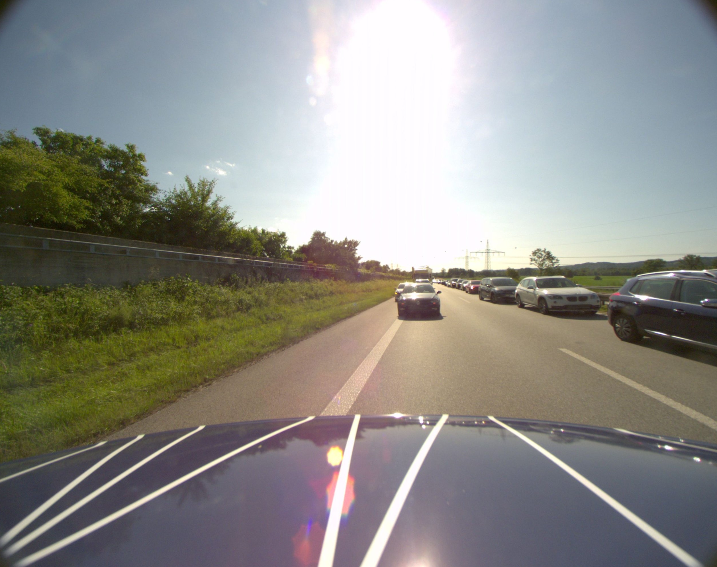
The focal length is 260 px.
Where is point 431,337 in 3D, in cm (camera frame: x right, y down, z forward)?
(214, 158, 760)

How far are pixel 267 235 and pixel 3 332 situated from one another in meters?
13.7

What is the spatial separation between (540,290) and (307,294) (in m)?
12.4

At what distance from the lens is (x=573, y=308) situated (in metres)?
9.59

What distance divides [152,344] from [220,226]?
682cm

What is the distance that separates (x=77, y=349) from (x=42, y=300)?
1607 millimetres

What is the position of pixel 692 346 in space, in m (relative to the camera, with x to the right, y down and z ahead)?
(5.64, 1.07, 4.39)

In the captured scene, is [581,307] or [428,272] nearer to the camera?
[581,307]

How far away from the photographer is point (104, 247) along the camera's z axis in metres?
7.23

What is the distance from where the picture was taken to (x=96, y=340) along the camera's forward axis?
5.69m

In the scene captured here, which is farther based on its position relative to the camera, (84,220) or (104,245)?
(104,245)

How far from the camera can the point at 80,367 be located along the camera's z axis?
493 centimetres

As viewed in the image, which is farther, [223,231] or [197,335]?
[223,231]

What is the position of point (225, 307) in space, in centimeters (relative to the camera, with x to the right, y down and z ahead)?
(-507, 92, 988)

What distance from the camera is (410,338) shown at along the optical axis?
752 centimetres

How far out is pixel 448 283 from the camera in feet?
181

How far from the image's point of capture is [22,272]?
226 inches

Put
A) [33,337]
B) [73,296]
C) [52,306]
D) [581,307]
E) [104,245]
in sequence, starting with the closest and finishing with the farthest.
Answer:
[33,337] < [52,306] < [73,296] < [104,245] < [581,307]

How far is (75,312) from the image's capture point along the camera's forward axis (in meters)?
5.83

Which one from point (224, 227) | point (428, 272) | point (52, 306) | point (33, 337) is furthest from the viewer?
point (428, 272)

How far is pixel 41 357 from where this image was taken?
4.86m

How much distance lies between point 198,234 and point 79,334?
22.3ft

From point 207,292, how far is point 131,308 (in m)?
2.88
